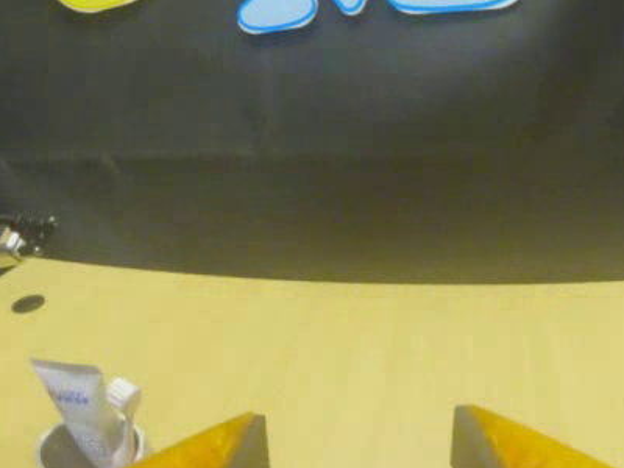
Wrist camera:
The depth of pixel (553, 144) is 51cm.
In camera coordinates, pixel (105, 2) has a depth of 66cm.
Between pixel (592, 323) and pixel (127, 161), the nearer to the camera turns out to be pixel (592, 323).
